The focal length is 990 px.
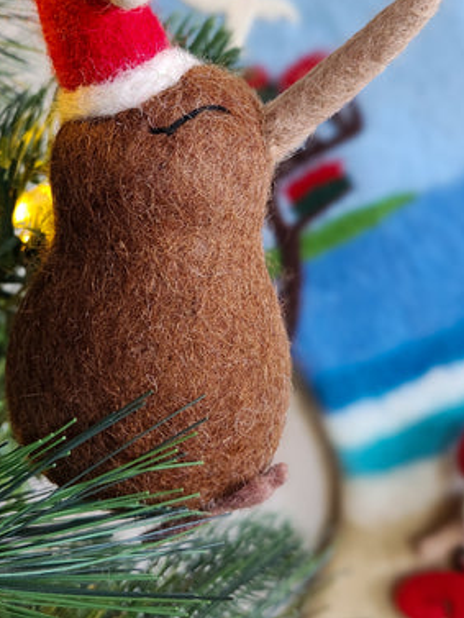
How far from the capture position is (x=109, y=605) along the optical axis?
23cm

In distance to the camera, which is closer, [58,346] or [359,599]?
[58,346]

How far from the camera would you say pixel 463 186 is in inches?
34.2

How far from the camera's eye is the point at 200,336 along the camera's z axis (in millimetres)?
256

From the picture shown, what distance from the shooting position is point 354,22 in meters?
0.85

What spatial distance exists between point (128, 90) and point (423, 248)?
0.64 m

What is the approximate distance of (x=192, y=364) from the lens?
255 mm

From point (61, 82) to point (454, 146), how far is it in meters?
0.65

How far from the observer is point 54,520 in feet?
0.87

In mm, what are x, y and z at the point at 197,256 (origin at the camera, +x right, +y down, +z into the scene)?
(-9, -14, 258)

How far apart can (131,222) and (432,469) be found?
677mm

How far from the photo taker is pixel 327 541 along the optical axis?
0.90 metres

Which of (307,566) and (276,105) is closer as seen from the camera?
(276,105)

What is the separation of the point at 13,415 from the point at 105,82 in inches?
3.7

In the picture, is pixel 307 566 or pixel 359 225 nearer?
pixel 307 566

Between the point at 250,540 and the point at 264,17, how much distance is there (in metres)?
0.55

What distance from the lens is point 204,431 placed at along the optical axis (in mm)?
257

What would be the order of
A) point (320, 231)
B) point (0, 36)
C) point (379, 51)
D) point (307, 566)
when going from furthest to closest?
point (320, 231)
point (307, 566)
point (0, 36)
point (379, 51)

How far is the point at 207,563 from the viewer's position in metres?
0.40

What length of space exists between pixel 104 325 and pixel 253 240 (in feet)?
0.16

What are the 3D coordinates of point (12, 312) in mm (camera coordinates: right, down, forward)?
(-84, 1, 372)

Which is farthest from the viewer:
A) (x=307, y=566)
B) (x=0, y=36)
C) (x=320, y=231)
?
(x=320, y=231)

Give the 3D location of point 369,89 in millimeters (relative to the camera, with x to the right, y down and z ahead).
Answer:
(120, -192, 860)
